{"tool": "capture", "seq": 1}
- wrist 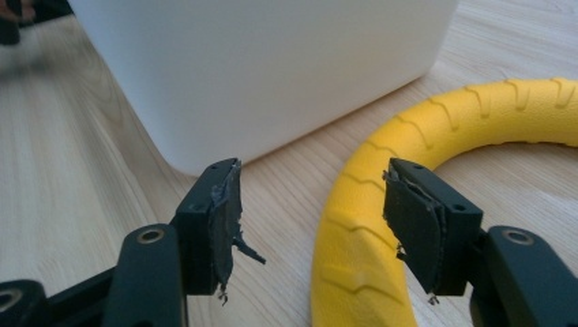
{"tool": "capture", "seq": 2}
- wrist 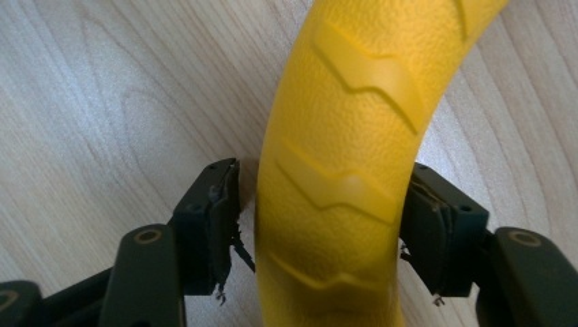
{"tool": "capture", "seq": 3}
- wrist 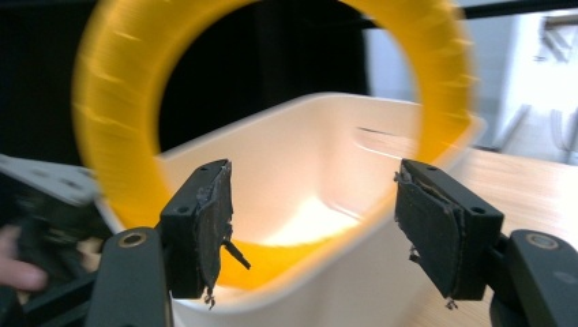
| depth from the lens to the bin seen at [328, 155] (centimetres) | 38 |
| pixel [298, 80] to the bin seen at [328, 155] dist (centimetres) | 130 |
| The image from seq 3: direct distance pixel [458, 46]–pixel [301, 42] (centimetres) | 146 |
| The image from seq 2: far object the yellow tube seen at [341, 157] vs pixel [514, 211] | pixel [514, 211] |
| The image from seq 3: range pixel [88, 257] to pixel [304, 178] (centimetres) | 24 |
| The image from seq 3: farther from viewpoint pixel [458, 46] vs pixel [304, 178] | pixel [304, 178] |
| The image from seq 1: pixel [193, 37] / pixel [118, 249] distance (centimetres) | 13 |
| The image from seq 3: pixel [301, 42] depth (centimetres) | 154 |
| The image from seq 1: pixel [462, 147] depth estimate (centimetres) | 18 |
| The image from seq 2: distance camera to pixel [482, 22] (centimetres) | 6 |
